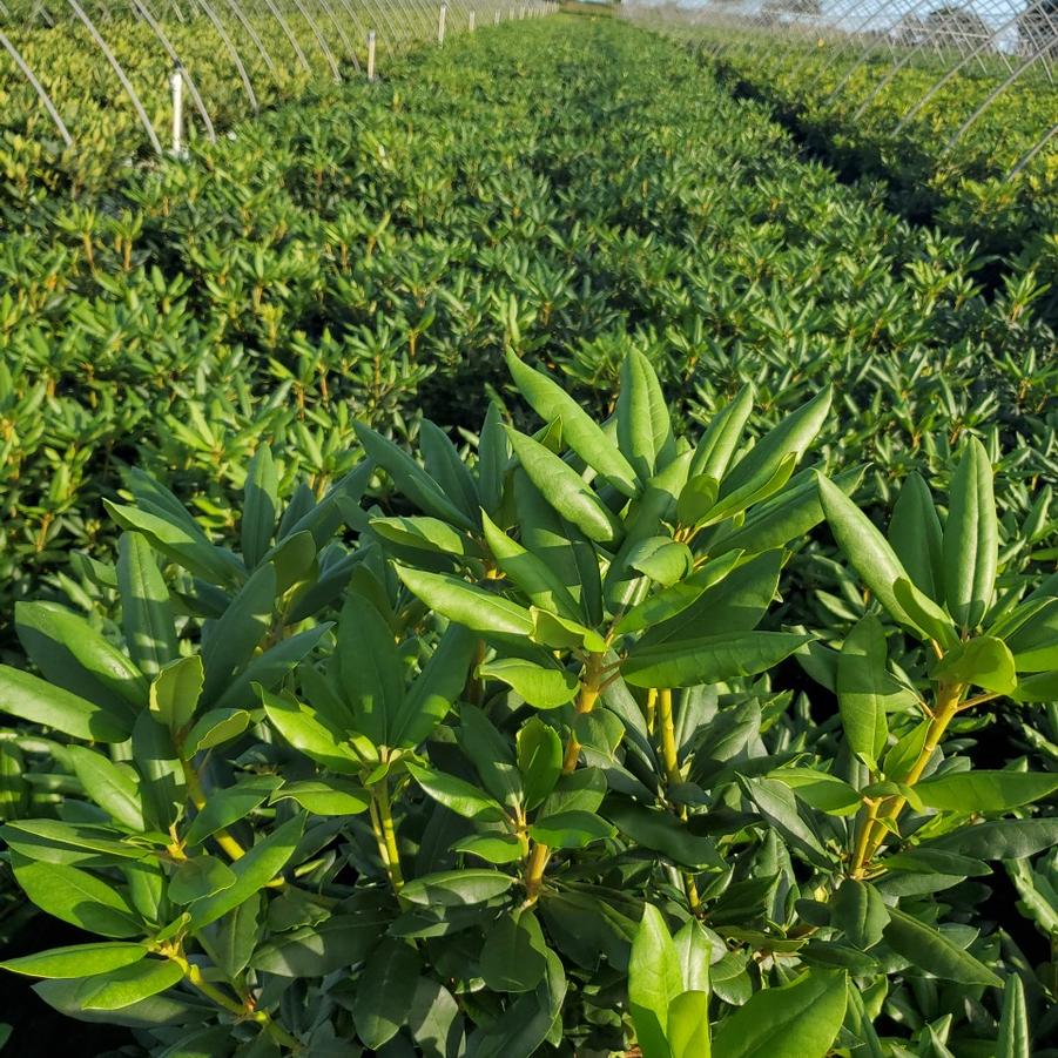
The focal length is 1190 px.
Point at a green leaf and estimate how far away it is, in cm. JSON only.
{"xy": [970, 538], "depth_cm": 73.7}
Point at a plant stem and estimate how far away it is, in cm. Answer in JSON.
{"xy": [567, 767], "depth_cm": 78.3}
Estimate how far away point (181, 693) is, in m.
0.694
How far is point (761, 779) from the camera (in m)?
0.783
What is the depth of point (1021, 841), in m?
0.740
